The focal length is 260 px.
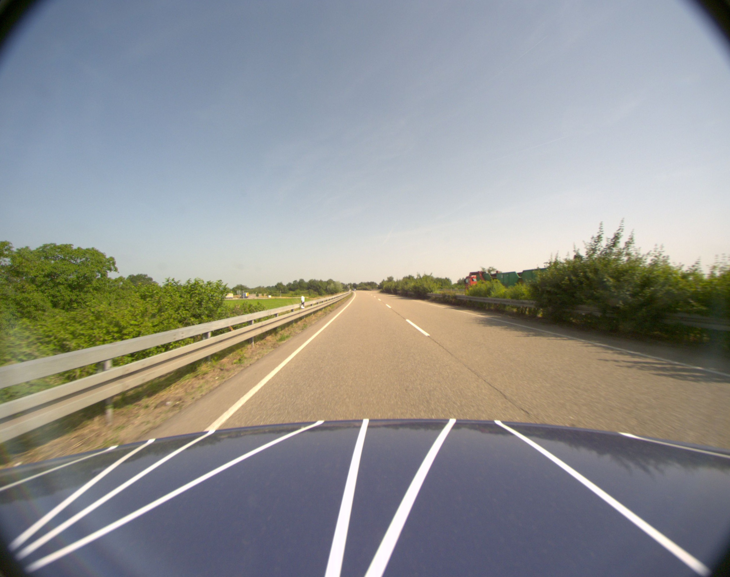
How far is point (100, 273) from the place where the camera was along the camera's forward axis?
4598 centimetres

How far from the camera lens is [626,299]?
652 centimetres

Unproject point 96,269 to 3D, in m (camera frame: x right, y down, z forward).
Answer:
(-44.35, -3.62, 42.18)

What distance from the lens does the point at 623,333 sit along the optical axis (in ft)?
25.1

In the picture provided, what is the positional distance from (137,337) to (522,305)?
14.1 m

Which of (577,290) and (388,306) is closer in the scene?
(577,290)

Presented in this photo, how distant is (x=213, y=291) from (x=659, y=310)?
49.1 feet

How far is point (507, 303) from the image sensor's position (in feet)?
43.6

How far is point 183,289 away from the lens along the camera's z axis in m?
10.5

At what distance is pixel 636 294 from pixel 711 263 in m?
1.45

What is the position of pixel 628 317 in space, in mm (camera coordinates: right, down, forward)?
(6782, 675, 6642)

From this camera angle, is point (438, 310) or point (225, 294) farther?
point (438, 310)

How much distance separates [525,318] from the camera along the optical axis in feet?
39.1

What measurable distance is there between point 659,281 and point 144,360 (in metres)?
10.8

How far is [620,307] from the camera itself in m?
6.86

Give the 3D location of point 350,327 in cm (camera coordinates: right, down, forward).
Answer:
(-71, 156, 1121)

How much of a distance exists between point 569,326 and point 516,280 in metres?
17.5

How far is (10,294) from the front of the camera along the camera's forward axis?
2880cm

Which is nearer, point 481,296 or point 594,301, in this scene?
point 594,301

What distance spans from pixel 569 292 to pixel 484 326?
297 centimetres

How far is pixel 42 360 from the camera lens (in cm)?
470

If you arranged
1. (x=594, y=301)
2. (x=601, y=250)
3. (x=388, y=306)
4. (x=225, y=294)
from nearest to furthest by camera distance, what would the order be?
(x=594, y=301), (x=601, y=250), (x=225, y=294), (x=388, y=306)

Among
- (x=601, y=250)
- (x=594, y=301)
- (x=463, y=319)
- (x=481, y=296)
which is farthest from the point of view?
(x=481, y=296)
